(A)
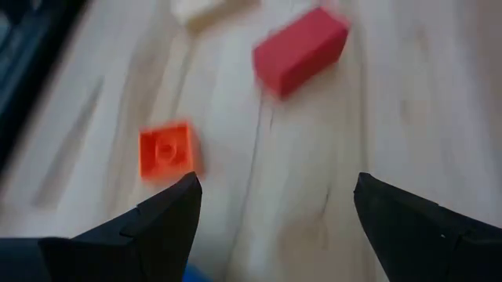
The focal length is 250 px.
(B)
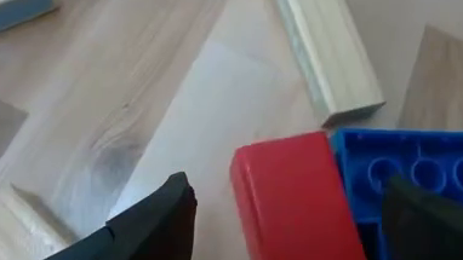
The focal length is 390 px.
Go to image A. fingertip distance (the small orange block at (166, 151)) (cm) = 7.6
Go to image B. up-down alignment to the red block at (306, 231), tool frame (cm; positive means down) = 1.2
